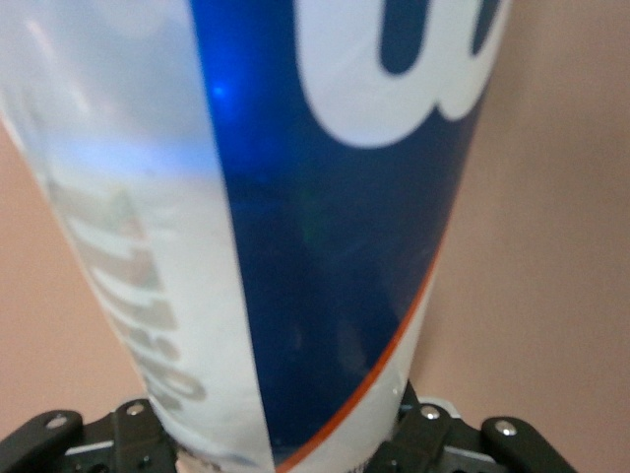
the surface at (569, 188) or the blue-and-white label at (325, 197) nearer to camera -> The blue-and-white label at (325, 197).
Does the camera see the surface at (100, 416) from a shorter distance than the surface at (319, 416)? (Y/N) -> N
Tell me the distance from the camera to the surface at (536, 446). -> Maybe 95 mm.
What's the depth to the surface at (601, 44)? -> I'd estimate 257 mm.
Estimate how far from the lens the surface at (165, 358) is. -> 70 mm, roughly.
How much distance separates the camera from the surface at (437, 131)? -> 61 mm, roughly.
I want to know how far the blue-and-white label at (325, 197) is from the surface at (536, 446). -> Somewhere around 90 mm.
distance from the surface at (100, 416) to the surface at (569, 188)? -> Best guess: 334 mm.
